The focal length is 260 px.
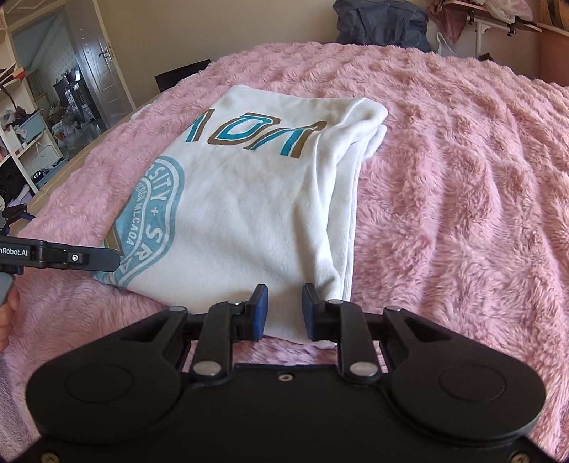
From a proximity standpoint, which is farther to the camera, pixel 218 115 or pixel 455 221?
pixel 218 115

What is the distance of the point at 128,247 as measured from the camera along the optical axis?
0.682ft

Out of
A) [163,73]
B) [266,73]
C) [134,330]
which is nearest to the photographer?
[134,330]

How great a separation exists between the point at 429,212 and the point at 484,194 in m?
0.07

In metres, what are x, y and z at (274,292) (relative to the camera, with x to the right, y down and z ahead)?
(-0.008, 0.038, 0.158)

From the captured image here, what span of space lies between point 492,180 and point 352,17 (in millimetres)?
1353

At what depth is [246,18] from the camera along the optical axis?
4.657 ft

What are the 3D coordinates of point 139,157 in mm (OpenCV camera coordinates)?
(-231, -113, 357)

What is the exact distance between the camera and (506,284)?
13.8 cm

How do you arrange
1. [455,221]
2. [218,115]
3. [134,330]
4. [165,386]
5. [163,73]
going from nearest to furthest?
1. [165,386]
2. [134,330]
3. [455,221]
4. [218,115]
5. [163,73]

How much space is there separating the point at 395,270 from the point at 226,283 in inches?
4.47

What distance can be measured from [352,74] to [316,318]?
0.46 metres

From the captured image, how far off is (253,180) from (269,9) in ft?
6.01

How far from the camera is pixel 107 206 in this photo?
11.65 inches

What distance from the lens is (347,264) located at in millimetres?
165

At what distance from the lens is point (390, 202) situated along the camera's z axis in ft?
0.68

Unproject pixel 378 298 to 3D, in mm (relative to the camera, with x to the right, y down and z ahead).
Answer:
(57, 43, 155)

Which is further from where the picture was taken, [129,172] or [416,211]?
[129,172]

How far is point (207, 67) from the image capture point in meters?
0.65

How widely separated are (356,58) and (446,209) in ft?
1.52

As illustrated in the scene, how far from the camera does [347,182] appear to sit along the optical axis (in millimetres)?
197

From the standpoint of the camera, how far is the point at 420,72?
0.36 metres

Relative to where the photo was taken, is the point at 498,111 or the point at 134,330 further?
the point at 498,111
